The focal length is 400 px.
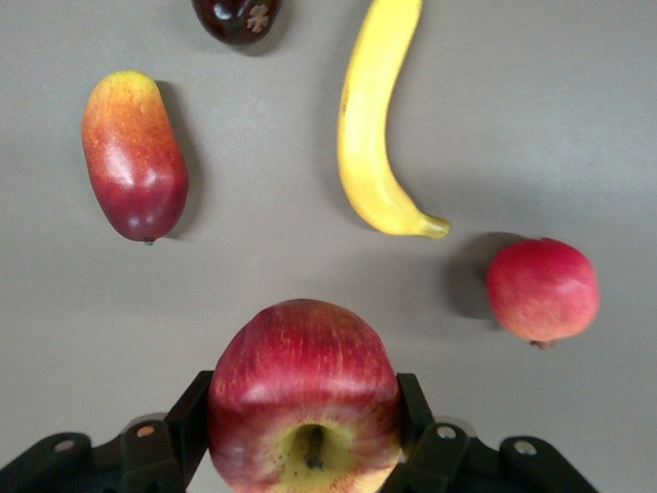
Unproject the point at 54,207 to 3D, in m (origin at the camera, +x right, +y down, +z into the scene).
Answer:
(-0.235, -0.036, 0.335)

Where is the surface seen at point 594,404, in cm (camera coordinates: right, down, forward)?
(24.8, 14.5, 37.2)

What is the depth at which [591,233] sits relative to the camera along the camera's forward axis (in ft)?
1.093

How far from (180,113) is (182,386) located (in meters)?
0.246

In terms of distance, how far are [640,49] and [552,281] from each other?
193mm

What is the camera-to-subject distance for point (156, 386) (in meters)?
0.374

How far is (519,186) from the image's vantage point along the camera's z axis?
1.065 ft

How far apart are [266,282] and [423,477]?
27.4 cm

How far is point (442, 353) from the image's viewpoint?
36.2cm

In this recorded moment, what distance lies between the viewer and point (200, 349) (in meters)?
0.365

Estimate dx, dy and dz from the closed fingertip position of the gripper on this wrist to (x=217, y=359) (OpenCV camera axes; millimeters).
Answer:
(-96, 39, 203)

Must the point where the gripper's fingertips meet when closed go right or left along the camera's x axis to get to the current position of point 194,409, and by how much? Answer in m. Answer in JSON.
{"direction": "left", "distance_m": 0.034}

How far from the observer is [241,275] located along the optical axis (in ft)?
1.139

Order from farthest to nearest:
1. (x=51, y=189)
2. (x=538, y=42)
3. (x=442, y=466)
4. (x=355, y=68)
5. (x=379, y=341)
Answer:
(x=51, y=189), (x=538, y=42), (x=355, y=68), (x=379, y=341), (x=442, y=466)

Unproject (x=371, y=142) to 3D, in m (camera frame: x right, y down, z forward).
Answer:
(0.028, -0.077, 0.283)

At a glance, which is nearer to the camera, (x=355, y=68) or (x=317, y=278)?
(x=355, y=68)

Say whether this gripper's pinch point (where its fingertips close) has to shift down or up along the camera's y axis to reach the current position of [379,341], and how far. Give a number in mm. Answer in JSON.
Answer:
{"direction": "up", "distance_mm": 29}

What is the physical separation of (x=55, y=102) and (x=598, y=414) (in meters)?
0.551

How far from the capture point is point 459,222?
13.11 inches

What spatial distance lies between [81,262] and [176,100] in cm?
16.5

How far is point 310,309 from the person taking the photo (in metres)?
0.145

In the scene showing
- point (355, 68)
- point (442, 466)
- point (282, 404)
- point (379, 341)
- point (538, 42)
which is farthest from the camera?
point (538, 42)

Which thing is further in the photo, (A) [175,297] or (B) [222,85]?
(A) [175,297]

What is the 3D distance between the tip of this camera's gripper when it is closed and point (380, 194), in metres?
0.172

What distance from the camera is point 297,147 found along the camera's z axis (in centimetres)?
32.1

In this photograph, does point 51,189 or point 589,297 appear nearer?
point 589,297

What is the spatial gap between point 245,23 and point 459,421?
370 mm
